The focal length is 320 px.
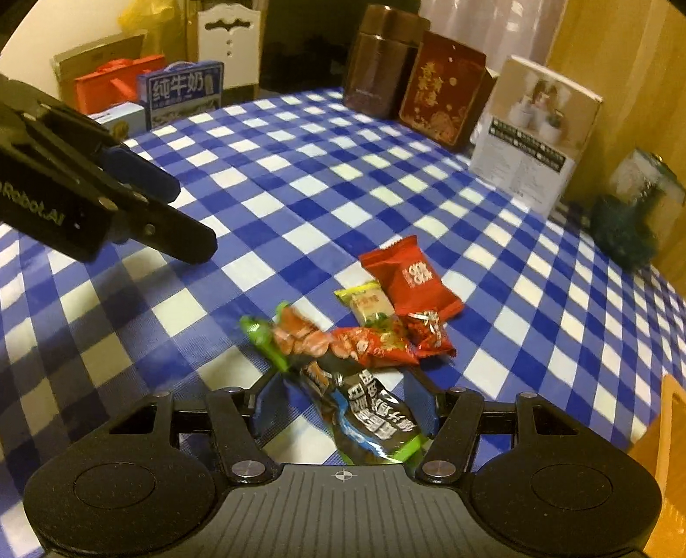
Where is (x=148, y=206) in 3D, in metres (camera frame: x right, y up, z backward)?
(-0.071, 0.027, -0.102)

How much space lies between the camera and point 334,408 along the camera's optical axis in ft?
0.440

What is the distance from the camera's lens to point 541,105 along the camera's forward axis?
0.301 m

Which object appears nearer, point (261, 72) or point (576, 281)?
point (576, 281)

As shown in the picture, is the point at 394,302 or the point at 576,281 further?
the point at 576,281

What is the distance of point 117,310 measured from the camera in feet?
0.557

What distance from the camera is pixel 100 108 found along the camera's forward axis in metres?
0.681

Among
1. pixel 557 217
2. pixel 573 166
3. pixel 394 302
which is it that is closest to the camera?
pixel 394 302

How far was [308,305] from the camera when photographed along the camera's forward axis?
205mm

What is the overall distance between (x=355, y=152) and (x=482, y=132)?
17.9 centimetres

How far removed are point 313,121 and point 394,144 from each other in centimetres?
11.9

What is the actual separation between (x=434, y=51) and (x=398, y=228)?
318mm

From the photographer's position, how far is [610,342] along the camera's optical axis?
231 mm

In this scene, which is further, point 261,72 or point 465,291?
point 261,72

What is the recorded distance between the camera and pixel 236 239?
0.232m

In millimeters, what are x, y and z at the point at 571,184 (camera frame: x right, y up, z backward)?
(378, 162, -427)

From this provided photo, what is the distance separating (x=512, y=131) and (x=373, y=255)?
292mm

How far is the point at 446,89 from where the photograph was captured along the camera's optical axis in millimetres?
404

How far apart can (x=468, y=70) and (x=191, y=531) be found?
510 millimetres

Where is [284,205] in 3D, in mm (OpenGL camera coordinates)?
(-50, 63, -271)

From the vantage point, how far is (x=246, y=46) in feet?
3.626

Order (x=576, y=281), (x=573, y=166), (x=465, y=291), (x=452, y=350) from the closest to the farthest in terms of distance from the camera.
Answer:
(x=452, y=350)
(x=465, y=291)
(x=576, y=281)
(x=573, y=166)

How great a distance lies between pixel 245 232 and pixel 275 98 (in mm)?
358
